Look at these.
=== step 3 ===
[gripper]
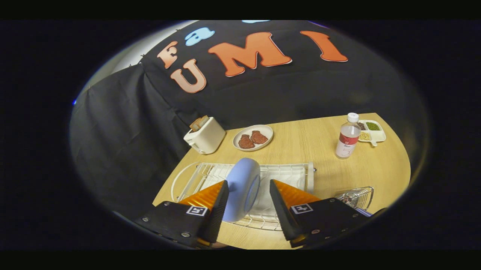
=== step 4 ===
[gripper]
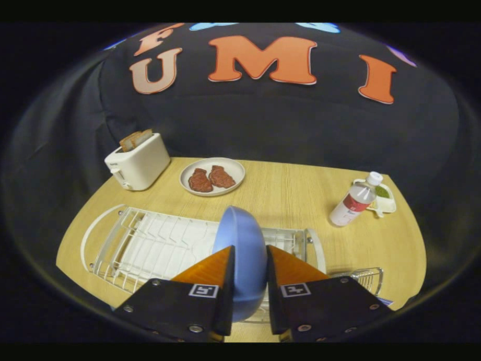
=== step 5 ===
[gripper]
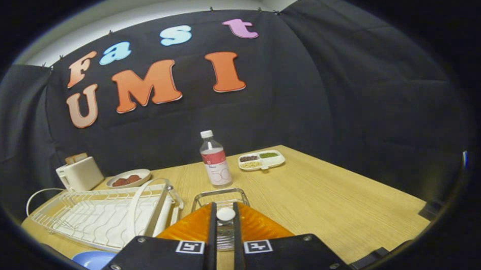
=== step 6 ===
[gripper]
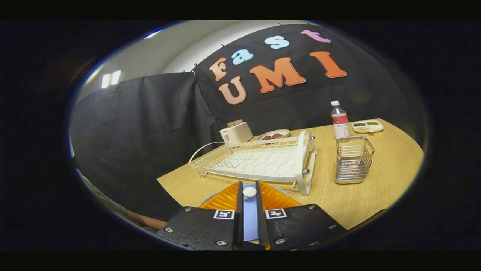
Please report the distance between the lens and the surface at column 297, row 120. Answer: 71.9 centimetres
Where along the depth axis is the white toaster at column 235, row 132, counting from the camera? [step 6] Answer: 73.6 centimetres
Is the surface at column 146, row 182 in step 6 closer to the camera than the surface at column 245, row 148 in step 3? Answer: No
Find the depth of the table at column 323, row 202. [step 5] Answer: 28.4 centimetres
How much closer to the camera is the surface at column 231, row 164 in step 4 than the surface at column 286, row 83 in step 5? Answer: 21.3 centimetres
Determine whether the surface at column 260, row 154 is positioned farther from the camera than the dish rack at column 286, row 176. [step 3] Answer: Yes
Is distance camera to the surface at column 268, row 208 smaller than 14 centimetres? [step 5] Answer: No
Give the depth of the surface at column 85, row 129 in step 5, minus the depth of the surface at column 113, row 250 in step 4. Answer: 26.2 centimetres
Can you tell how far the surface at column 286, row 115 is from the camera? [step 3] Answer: 57.7 centimetres
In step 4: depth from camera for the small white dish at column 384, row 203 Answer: 38.9 centimetres
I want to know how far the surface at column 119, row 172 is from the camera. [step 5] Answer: 62.9 centimetres
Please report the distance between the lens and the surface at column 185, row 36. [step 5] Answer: 62.4 centimetres
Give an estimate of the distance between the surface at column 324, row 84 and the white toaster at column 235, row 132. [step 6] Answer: 63.2 centimetres
